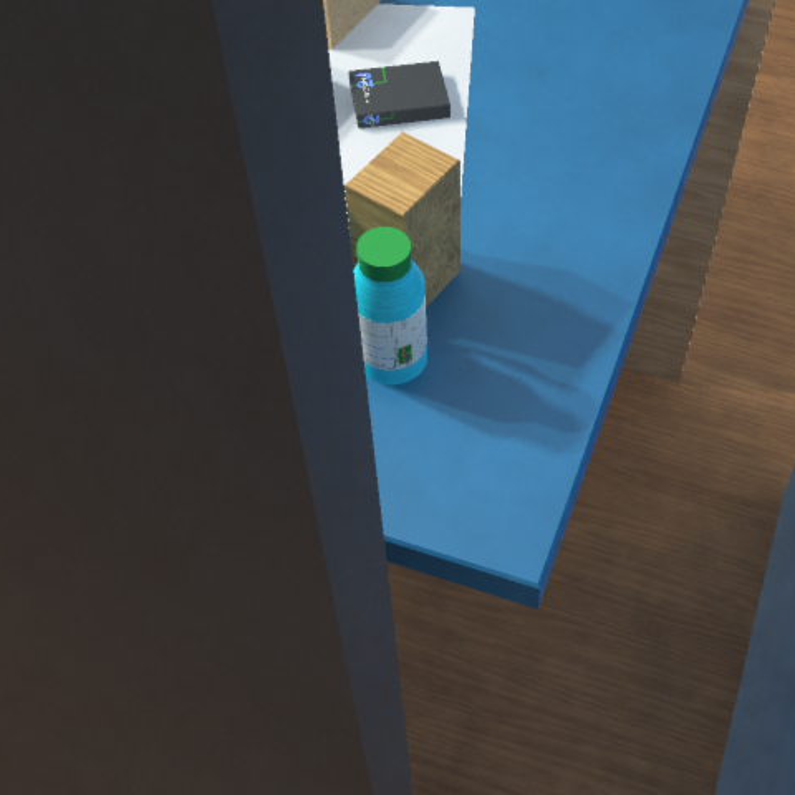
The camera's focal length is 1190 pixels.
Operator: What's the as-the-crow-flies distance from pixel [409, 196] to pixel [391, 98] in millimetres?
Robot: 203
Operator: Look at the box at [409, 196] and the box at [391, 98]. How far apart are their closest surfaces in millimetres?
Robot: 115
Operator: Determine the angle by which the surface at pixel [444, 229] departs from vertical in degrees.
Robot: 0
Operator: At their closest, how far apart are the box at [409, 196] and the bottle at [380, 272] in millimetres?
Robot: 5
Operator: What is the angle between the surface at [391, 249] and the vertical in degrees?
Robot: 90
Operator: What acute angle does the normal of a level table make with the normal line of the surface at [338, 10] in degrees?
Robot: 90
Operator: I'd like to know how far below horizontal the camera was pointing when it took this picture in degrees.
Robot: 54
